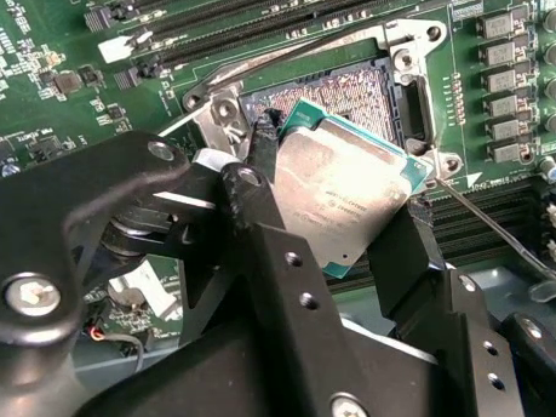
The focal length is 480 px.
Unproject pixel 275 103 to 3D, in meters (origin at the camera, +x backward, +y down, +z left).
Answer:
(-0.187, -0.041, 0.001)

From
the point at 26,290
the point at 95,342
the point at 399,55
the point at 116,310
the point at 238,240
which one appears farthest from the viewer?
the point at 95,342

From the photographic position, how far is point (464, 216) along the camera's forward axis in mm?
214

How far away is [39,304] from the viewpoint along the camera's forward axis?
6.2cm

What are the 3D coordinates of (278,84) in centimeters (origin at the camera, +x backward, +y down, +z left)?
(-18.4, -4.8, 0.0)

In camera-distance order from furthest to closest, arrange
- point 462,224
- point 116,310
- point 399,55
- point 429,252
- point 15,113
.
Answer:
point 116,310
point 462,224
point 15,113
point 399,55
point 429,252

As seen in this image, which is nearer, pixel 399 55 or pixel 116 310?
pixel 399 55

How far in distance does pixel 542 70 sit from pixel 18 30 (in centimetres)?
19.7

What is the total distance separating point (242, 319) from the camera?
8.1 centimetres

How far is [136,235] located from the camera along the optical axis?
0.109 meters

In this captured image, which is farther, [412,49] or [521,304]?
[521,304]

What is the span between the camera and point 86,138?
0.660 feet

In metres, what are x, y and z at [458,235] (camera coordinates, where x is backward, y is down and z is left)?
(-0.220, 0.013, -0.085)

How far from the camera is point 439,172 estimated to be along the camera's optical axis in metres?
0.200

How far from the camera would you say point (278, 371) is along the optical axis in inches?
2.74

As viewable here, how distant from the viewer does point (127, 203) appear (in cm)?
9.5

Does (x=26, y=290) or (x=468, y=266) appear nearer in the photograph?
(x=26, y=290)

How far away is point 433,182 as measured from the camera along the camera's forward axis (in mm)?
203

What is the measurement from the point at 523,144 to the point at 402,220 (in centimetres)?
9.0

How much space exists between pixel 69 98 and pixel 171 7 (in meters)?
0.057

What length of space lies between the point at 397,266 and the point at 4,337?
10.3 cm

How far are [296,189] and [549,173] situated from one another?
0.118m

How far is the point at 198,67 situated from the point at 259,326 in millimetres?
130
